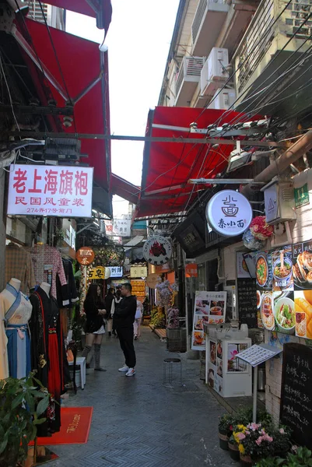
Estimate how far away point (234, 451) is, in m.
4.477
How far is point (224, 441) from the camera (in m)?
4.750
